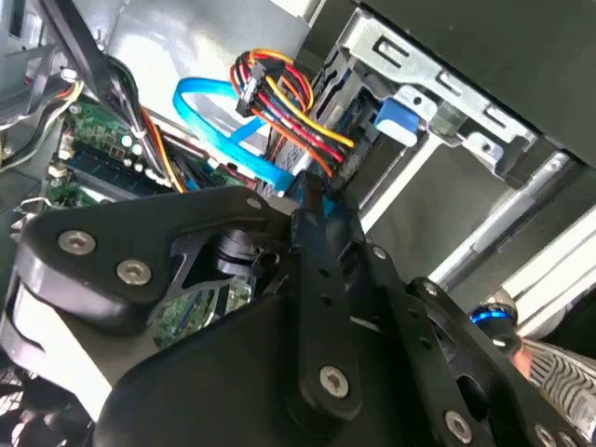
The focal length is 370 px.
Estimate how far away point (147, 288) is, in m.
0.068
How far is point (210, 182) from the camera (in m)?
0.261
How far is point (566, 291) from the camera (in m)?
0.406
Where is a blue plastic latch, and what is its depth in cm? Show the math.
Location: (396, 120)
Opposite edges: (380, 111), (416, 132)
Size in the image = √((416 − 380)² + (132 − 111)²) = 42 px
Actual size ≈ 1.6 cm
Distance = focal length × actual size / size in the image = 370 × 1.6 / 42 = 14.1 cm
